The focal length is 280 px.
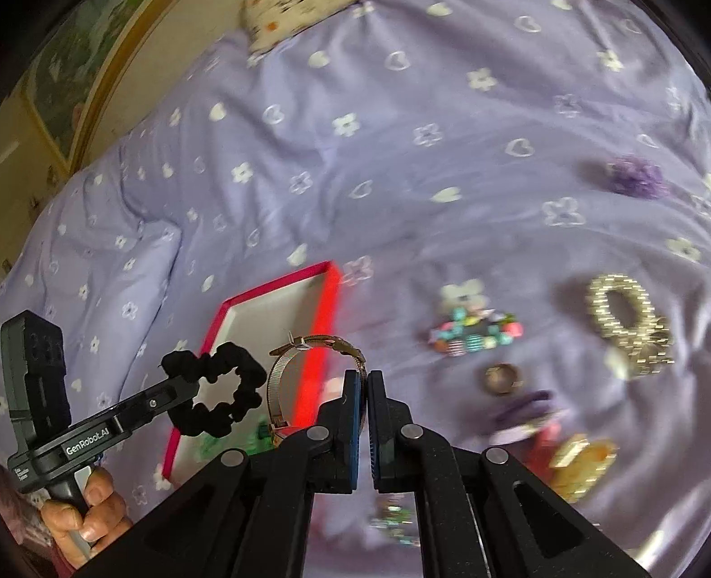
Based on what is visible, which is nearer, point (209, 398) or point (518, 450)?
point (518, 450)

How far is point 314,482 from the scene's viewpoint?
63 millimetres

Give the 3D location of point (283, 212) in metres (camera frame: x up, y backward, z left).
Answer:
(0.144, -0.493, 0.134)

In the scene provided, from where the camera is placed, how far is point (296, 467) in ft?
0.197

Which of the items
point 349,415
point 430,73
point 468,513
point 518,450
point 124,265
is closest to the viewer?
point 468,513

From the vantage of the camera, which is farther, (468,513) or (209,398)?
(209,398)

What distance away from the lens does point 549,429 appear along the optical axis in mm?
117

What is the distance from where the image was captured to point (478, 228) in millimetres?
258

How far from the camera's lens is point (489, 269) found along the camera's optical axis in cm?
22.5

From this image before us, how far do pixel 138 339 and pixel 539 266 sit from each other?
808 millimetres

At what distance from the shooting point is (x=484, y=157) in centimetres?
32.2

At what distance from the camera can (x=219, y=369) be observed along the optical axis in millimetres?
161

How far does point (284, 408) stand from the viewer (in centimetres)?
24.3

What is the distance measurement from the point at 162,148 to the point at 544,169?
789 mm

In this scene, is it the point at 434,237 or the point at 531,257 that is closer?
the point at 531,257

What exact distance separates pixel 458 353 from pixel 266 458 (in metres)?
0.165

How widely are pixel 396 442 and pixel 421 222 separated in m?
0.272

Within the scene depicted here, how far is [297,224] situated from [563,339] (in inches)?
16.70

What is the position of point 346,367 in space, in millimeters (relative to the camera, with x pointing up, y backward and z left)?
(-70, -243, 8)

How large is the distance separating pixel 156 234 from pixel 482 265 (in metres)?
0.831

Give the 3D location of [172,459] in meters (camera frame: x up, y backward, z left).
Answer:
(-0.211, -0.244, 0.235)

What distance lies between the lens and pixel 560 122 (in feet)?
0.891

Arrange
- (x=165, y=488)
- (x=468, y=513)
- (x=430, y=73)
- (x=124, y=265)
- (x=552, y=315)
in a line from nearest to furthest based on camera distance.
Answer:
1. (x=468, y=513)
2. (x=552, y=315)
3. (x=165, y=488)
4. (x=430, y=73)
5. (x=124, y=265)
